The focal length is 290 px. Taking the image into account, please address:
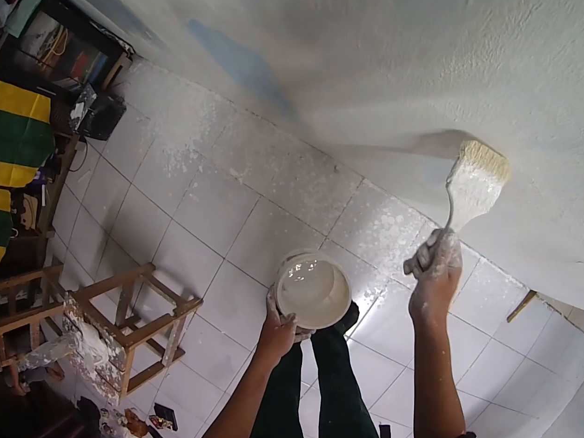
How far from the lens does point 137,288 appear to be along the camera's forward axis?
3.899ft

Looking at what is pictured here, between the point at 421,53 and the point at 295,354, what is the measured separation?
0.895 meters

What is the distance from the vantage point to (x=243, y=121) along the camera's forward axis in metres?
1.106

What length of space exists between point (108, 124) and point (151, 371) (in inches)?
43.59

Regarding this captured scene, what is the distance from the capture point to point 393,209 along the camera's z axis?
102.2cm

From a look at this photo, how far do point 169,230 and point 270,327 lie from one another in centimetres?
85.2

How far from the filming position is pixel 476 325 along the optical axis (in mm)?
959

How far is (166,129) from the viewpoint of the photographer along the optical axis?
1153 mm

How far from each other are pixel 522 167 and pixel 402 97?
182mm

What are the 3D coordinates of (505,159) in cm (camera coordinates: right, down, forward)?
(25.9, -7.3, 27.4)

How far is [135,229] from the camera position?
118.7cm

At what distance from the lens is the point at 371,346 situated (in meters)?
1.038

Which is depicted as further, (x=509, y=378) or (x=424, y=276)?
(x=509, y=378)

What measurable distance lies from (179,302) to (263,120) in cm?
78.7

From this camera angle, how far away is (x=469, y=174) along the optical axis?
285mm

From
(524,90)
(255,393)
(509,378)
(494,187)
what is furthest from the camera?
(509,378)

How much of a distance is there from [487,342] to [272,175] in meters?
1.166

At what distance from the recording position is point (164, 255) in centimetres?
117.1

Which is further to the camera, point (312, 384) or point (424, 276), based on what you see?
point (312, 384)

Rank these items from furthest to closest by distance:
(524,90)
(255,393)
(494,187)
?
(255,393), (494,187), (524,90)

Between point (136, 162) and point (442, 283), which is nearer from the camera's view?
point (442, 283)

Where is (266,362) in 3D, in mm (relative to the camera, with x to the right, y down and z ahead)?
(-47, 232, 424)

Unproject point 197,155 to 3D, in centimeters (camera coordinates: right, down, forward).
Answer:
(-39.6, -25.6, 112.8)
